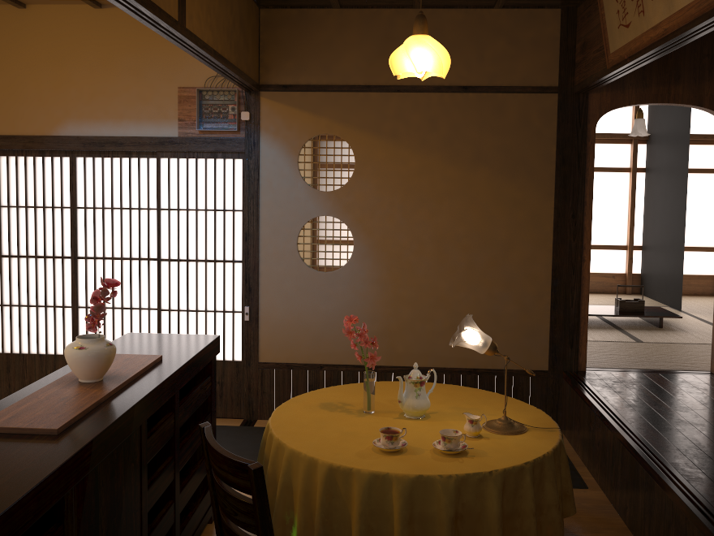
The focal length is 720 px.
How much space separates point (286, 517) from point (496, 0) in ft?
12.0

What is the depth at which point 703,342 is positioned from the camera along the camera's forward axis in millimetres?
6406

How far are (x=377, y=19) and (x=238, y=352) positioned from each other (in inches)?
142

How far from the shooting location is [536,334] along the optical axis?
5.28 meters

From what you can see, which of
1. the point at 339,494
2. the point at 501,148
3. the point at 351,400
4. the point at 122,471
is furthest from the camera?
the point at 501,148

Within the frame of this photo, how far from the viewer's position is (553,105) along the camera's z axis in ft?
16.7

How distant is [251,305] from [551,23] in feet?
9.73

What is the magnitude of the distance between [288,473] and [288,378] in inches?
97.7

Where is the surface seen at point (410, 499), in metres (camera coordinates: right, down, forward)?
(0.19, 0.85, 2.67)

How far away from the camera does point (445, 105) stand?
5140 millimetres

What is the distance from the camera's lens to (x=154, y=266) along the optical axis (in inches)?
289

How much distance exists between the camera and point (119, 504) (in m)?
2.48

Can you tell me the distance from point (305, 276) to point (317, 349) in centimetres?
55

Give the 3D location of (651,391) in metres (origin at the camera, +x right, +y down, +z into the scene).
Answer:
(1.94, 0.81, 4.78)

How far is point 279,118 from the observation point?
5213 millimetres

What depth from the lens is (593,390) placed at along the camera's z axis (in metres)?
4.79

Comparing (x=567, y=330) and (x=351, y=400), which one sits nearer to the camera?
(x=351, y=400)

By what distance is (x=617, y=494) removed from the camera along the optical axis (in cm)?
400

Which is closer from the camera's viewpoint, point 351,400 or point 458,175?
point 351,400

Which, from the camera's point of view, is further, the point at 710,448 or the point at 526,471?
the point at 710,448

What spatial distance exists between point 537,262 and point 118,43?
3460 mm

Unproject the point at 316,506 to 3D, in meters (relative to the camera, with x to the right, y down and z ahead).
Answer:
(-0.16, 0.93, 2.84)

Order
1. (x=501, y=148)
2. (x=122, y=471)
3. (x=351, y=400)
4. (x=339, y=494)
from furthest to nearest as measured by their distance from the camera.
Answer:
(x=501, y=148) > (x=351, y=400) > (x=339, y=494) > (x=122, y=471)
